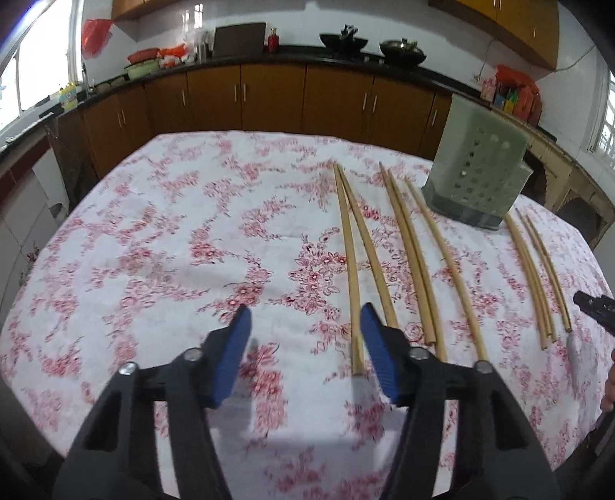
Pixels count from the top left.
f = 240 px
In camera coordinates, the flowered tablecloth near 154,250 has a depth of 184mm.
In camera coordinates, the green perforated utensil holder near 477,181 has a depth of 216mm.
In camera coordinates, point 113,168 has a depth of 1062mm.
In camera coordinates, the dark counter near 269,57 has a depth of 983mm.
